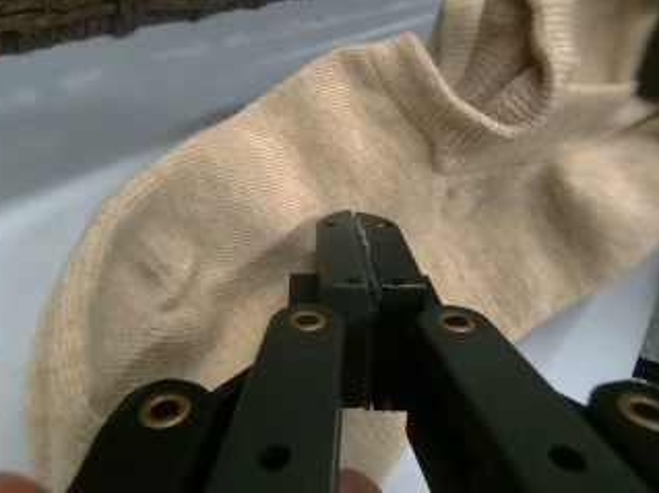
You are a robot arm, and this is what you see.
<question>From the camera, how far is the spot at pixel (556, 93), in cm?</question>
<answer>around 8.9 cm</answer>
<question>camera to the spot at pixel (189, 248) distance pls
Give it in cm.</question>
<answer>around 8.7 cm</answer>
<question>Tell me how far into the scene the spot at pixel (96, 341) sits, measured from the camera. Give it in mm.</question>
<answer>around 74 mm</answer>
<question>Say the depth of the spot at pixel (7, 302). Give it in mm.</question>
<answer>around 82 mm</answer>
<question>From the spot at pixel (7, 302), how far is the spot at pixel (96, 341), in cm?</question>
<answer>around 2.3 cm</answer>
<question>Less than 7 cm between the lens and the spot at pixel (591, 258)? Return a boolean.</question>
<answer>false</answer>
